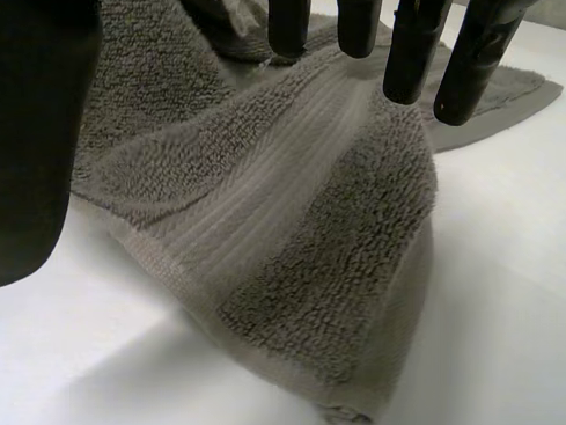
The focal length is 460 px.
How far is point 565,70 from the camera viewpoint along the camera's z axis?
51.1 cm

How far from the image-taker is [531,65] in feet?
1.685

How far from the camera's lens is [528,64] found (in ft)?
1.693

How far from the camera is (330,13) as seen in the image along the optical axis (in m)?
0.625

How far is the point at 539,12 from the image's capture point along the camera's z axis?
0.625 m

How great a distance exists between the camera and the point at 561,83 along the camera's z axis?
1.574ft

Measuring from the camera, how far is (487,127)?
1.272 ft
